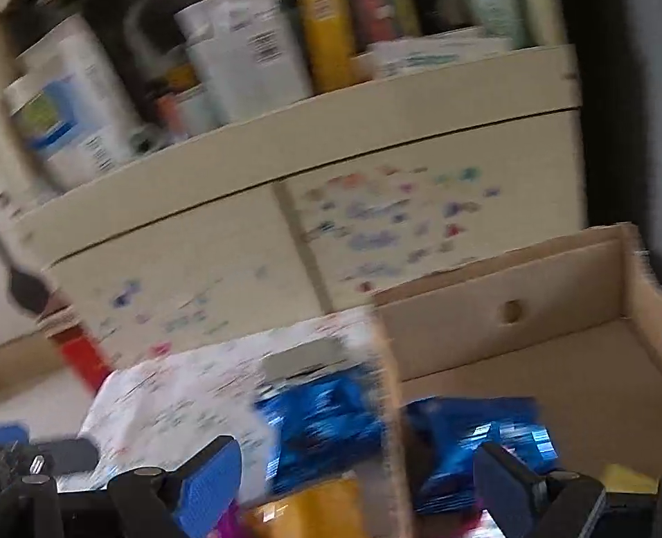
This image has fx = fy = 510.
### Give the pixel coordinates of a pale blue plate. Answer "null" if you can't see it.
null

### Estimate the distance from the camera to the spot at pixel (282, 36).
~37.2 centimetres

### How far back from the lens is the spot at pixel (651, 332)?
~30.8 centimetres

### Give a pixel on a cardboard box, and its distance along the optical axis in cm. Answer "null" if you can't see it.
(615, 354), 32.1 centimetres

